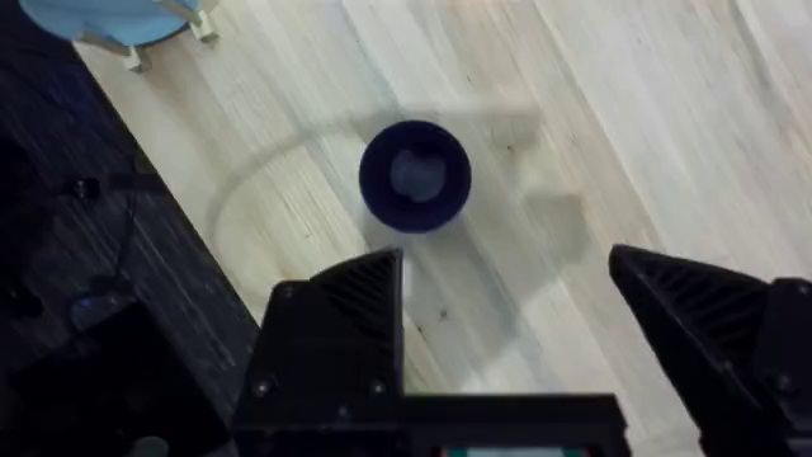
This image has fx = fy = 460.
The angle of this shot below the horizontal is 82°.
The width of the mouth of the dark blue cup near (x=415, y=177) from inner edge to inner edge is 0.069 metres.
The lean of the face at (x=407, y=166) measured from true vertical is 88°.
